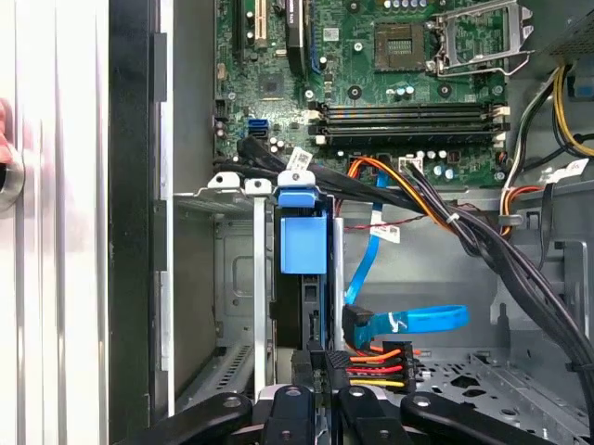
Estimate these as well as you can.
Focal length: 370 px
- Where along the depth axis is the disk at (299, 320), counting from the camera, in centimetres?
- 17.7 centimetres
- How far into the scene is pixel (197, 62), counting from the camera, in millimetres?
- 271 millimetres
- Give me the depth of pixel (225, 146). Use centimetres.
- 31.7 centimetres
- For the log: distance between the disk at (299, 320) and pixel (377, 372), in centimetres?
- 4.5 centimetres
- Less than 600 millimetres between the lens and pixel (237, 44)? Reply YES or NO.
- YES
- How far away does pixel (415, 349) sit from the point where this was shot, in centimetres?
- 32.6 centimetres
